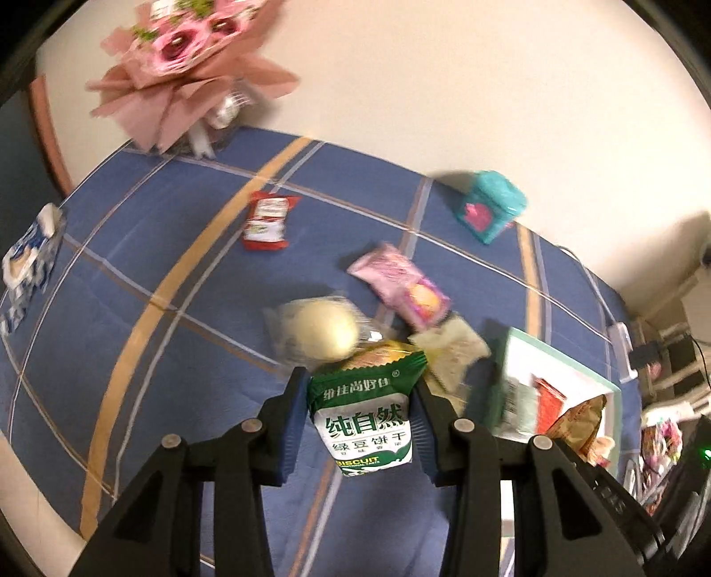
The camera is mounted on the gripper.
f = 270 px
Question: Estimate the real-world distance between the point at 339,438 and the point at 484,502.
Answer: distance from the point at 339,438 to the point at 484,502 is roughly 7.0 cm

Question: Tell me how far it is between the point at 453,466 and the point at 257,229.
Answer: The 3D distance between the point at 453,466 and the point at 257,229 comes to 28.8 cm.

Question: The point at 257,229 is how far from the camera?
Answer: The point at 257,229 sits 28.2 cm from the camera.

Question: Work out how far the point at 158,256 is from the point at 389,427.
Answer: The distance from the point at 158,256 to the point at 389,427 is 32.0 cm.

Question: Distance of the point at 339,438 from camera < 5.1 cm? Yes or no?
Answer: no

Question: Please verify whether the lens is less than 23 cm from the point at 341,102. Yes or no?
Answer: no

